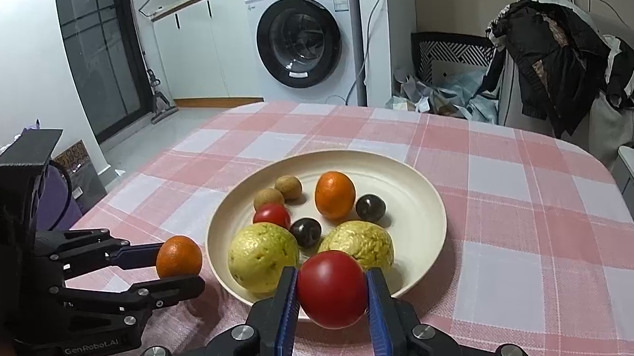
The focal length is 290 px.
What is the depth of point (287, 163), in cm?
31.2
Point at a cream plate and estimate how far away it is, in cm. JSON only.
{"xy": [414, 221], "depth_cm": 24.3}
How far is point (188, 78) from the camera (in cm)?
204.2
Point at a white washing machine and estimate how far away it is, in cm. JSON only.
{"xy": [302, 9], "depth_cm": 115.1}
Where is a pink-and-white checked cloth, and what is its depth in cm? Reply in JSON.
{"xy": [542, 264], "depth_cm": 19.4}
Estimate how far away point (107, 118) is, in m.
1.82
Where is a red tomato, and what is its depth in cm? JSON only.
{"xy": [331, 290], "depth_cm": 10.7}
